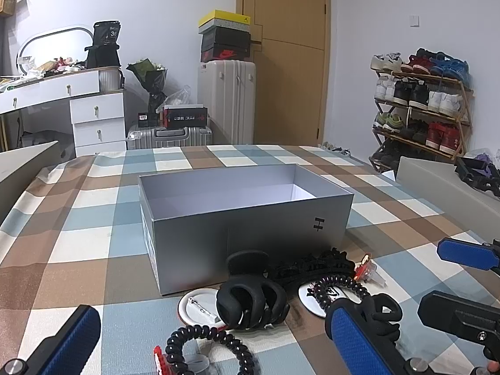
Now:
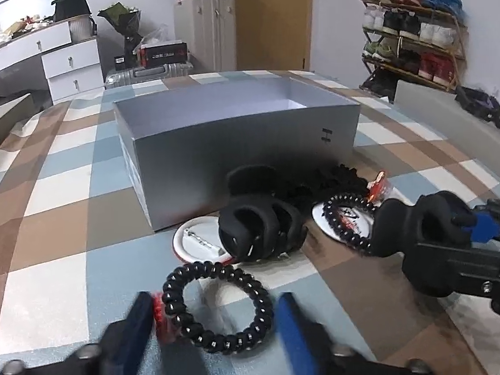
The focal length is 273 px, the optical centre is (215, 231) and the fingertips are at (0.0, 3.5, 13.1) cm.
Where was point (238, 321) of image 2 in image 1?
[224, 374]
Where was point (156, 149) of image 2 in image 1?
[172, 230]
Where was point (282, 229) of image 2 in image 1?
[268, 305]
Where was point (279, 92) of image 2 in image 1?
[285, 178]
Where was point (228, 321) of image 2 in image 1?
[216, 373]
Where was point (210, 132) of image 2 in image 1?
[219, 219]
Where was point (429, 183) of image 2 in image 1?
[416, 261]
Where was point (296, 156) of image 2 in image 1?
[290, 242]
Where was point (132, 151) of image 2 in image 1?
[150, 227]
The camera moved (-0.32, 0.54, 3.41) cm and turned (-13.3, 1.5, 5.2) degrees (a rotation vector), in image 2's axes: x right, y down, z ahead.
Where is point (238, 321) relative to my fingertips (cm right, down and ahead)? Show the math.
In image 1: (224, 374)
Lens distortion: too large to triangulate
Depth ≈ 12.5 cm
Right of the camera ≈ 1.1 cm
Down from the camera ≈ 4.3 cm
From the fingertips = (right, down, depth) - fingertips = (1.1, 4.3, 12.5) - (0.0, 3.5, 13.1) = (1.1, 0.8, -0.6) cm
Between the fingers? yes
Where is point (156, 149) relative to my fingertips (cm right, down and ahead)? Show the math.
In image 1: (172, 230)
Lens distortion: too large to triangulate
Depth ≈ 14.1 cm
Right of the camera ≈ -3.2 cm
Down from the camera ≈ -4.4 cm
From the fingertips = (right, down, depth) - fingertips = (-3.2, -4.4, 14.1) - (0.0, 3.5, 13.1) = (-3.2, -7.9, 1.0) cm
Between the fingers? no
